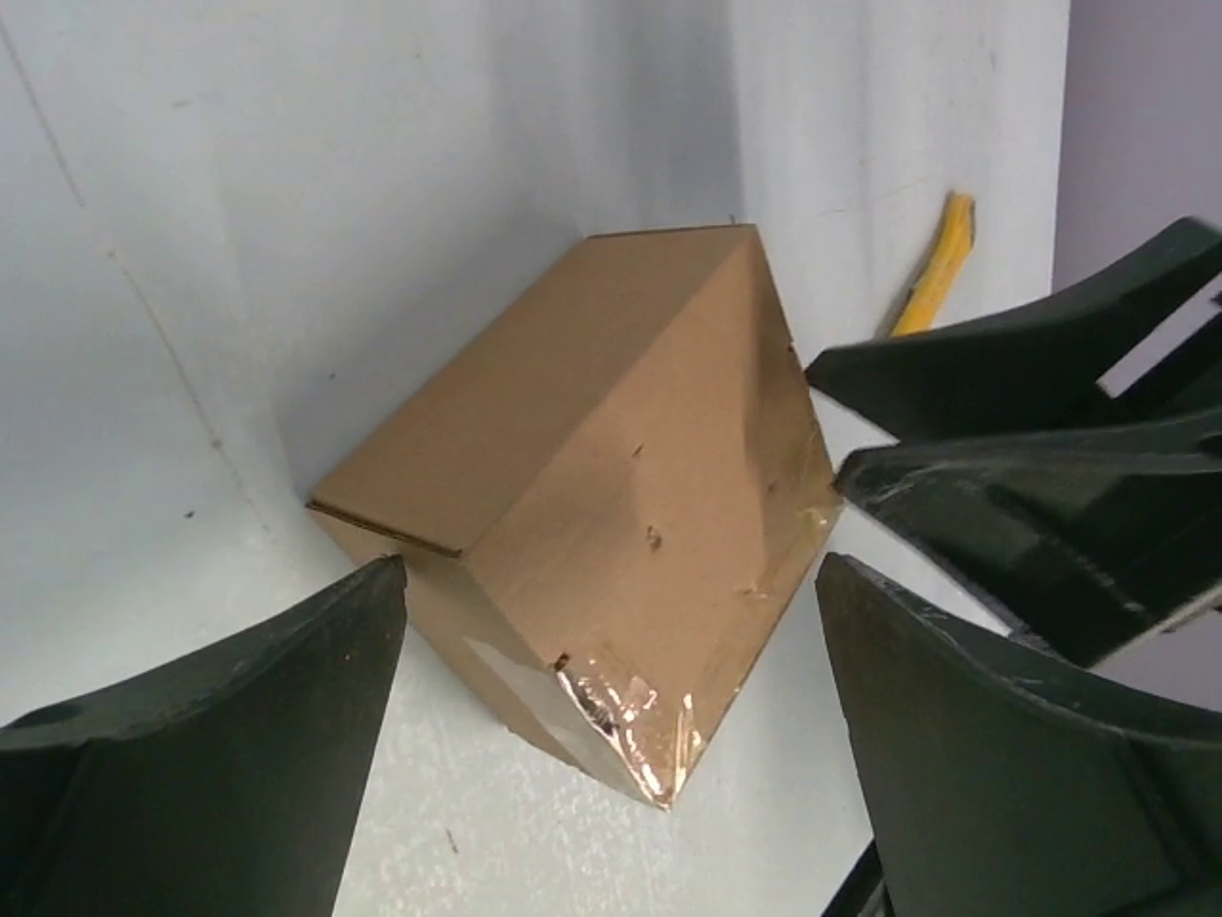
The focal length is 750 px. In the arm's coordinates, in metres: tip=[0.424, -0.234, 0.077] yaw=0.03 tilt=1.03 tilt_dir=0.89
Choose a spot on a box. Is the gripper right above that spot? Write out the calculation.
Box: at (604, 497)
Spot straight below the gripper: (588, 547)
Error right in the picture ≈ 0.004 m
Error up in the picture ≈ 0.010 m
Picture right, in the arm's axes = (cos(yaw), sin(yaw)) = (cos(0.03), sin(0.03)) = (1.000, 0.030)
Picture up, in the arm's axes = (-sin(yaw), cos(yaw)) = (-0.030, 1.000)
Move = error right * picture right + error up * picture up = 0.004 * (1.000, 0.030) + 0.010 * (-0.030, 1.000) = (0.004, 0.010) m
New position = tip + move = (0.424, -0.234) + (0.004, 0.010) = (0.428, -0.224) m
Distance to move = sqrt(0.004^2 + 0.010^2) = 0.011 m
Lined up (within 0.02 m)? 0.011 < 0.02, so yes
